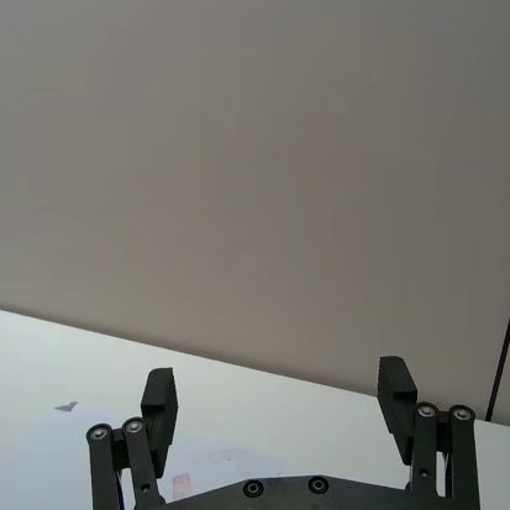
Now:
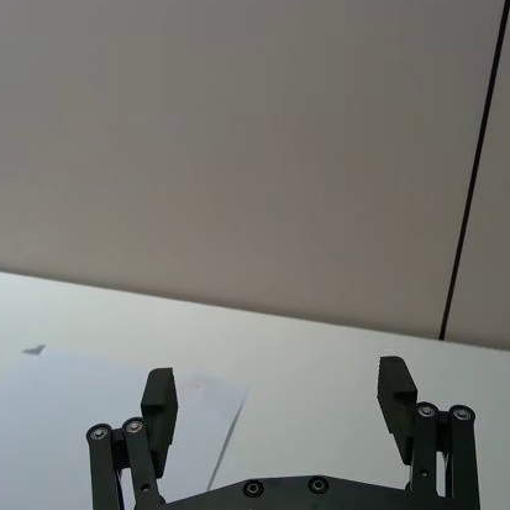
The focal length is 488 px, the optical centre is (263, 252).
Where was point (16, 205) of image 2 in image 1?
[58, 256]
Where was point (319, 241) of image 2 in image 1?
[360, 308]
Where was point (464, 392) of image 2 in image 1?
out of view
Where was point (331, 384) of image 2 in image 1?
[370, 464]
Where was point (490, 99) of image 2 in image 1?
out of view
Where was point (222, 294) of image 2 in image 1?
[257, 356]
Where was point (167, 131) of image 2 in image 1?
[210, 192]
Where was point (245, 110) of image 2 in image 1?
[289, 175]
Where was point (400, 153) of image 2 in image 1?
[449, 225]
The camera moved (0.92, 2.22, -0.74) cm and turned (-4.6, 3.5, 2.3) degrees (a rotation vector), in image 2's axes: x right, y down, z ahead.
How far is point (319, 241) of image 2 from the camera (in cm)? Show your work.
Match in image 1: (360, 308)
Lens distortion: small
With the camera's turn undone = (360, 308) rotated by (4.6, -3.5, -2.3) degrees = (330, 265)
Shift in y = 265 - 241 = 24 px
Pixels from centre = 265 - 252 = 13 px
Depth = (focal length · move down - pixels from centre · move ahead) / shift = (488 · 2.22 - 13 · (-0.74)) / 24 = (1083.36 - (-9.62)) / 24 = 1092.98 / 24 = 45.5 cm
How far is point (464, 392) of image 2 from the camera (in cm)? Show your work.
Match in image 1: out of view, so can't triangulate
Estimated depth ≈ 39.7 cm
